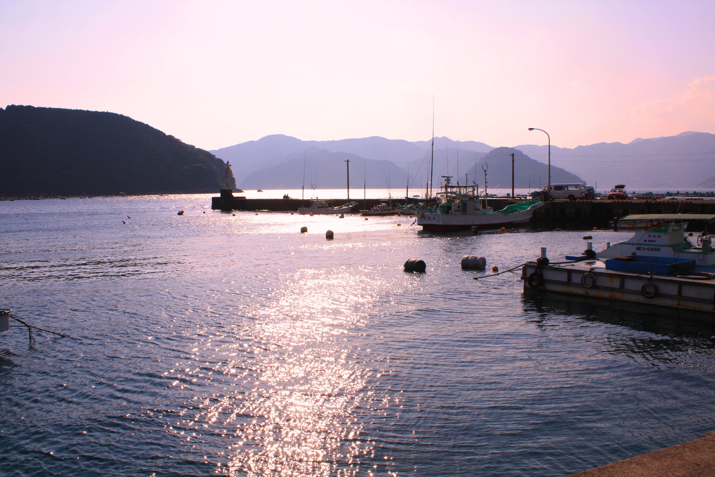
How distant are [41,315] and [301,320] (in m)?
12.7

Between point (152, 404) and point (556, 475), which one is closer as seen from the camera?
point (556, 475)

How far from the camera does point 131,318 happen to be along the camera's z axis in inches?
838

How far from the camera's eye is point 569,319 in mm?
20297

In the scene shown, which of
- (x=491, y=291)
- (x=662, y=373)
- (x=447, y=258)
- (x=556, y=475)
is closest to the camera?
(x=556, y=475)

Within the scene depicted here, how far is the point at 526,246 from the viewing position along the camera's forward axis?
45.7 meters

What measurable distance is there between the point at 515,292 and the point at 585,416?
15280mm

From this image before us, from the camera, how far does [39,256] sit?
45.3 metres

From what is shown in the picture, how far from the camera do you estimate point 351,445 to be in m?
9.98

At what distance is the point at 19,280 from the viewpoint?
31.9m

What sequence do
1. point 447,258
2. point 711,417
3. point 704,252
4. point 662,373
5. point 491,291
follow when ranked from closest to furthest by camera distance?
point 711,417, point 662,373, point 704,252, point 491,291, point 447,258

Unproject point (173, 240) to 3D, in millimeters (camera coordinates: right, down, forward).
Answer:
(-24157, 269, 60625)

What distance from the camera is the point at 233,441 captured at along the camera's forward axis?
10234mm

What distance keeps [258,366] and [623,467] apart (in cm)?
1114

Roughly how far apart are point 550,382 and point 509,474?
16.6 feet

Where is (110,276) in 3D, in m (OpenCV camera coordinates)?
(-17.76, 2.74, 33.09)

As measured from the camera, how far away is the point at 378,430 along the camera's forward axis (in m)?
10.6

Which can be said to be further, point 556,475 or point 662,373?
point 662,373

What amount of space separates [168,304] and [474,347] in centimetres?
1590

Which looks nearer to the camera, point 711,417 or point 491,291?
point 711,417

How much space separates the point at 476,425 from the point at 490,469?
1775mm

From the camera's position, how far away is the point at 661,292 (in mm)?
20188

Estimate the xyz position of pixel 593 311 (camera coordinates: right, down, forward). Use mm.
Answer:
(10860, 3374, 21266)
